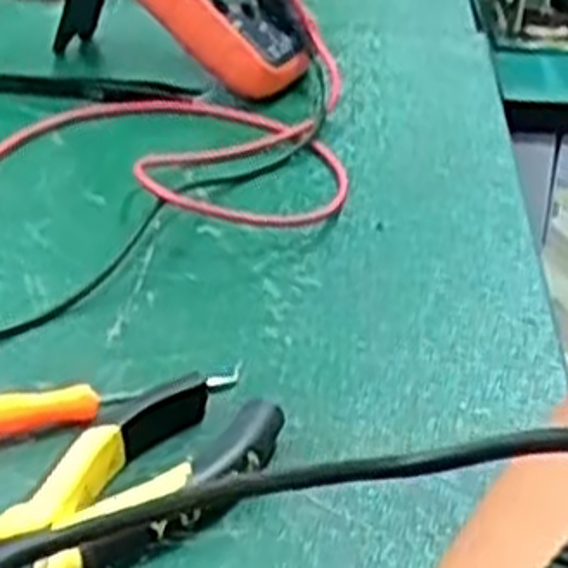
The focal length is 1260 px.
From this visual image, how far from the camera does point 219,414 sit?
413 millimetres

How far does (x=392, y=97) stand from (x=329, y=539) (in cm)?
35.2

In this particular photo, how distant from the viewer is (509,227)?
53.4 centimetres

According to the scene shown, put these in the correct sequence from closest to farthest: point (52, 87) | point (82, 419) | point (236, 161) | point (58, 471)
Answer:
1. point (58, 471)
2. point (82, 419)
3. point (236, 161)
4. point (52, 87)

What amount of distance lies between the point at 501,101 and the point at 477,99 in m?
0.013

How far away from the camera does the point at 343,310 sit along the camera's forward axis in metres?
0.475

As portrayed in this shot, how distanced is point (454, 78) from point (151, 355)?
31.9cm

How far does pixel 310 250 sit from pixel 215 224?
1.67 inches

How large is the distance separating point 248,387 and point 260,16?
27.8 cm

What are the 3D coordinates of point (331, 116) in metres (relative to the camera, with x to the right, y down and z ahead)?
(0.024, -0.082, 0.621)

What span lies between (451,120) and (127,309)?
231 millimetres

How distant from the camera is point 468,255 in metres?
0.511

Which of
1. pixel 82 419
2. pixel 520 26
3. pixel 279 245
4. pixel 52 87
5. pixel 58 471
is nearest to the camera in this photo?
pixel 58 471

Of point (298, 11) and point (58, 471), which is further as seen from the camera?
point (298, 11)

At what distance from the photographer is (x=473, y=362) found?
0.443 metres

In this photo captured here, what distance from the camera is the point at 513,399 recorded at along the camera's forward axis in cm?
42.6

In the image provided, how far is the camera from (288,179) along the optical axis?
22.31 inches

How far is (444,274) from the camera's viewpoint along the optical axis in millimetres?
494

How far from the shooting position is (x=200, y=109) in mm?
627

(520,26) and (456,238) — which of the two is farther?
(520,26)

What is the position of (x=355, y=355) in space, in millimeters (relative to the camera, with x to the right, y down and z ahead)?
(26, 26, 447)

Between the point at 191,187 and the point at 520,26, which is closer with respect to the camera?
the point at 191,187

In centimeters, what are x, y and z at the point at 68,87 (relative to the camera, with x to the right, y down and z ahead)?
(-10.6, -9.7, 63.4)
